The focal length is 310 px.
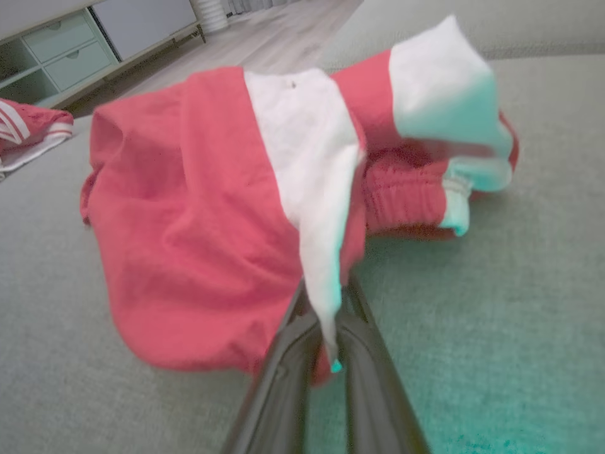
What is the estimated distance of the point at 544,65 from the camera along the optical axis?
0.226 meters

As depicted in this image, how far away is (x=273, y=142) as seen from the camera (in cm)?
11.8

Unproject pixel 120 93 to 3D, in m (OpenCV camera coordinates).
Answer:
(-1.187, -0.867, 2.149)

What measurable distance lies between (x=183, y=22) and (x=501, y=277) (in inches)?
121.82

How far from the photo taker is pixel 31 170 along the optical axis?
0.336 metres

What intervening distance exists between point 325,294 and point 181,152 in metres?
0.097

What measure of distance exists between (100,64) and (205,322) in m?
2.445

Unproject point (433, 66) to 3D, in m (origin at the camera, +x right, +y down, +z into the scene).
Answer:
(0.043, -0.052, 0.102)

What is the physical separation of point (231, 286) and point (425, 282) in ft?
0.232

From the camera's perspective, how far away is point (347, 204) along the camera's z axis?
0.086 meters

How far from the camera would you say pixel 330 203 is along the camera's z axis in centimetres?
8.5

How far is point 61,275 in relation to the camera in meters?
0.183

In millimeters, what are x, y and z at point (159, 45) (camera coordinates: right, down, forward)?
(-1018, -1289, 2353)

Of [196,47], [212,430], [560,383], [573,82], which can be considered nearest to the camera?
[560,383]

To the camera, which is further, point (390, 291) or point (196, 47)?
point (196, 47)

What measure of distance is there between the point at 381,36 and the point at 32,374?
54.4cm

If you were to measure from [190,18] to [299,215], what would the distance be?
3.162 meters

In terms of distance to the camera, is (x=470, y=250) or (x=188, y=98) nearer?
(x=470, y=250)

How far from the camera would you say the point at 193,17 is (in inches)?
104.70

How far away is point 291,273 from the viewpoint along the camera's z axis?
0.101 meters

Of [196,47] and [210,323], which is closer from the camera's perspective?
[210,323]

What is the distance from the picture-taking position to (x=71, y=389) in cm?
12.9

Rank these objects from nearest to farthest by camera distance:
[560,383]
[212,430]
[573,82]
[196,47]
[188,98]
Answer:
[560,383]
[212,430]
[188,98]
[573,82]
[196,47]
